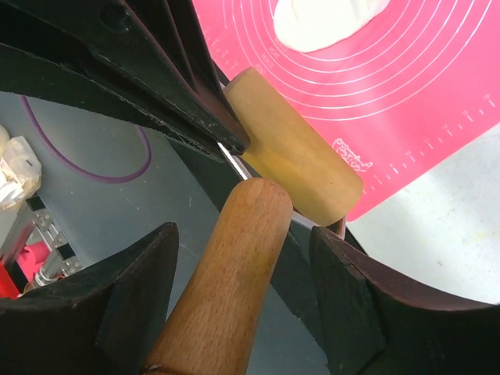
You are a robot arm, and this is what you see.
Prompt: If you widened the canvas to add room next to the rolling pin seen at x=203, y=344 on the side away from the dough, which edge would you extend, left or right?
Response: Left

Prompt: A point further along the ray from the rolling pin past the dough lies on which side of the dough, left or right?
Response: Right

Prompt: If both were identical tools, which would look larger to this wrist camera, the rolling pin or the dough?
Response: The rolling pin

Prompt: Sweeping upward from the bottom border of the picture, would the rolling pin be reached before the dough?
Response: Yes

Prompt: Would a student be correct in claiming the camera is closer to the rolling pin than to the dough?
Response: Yes

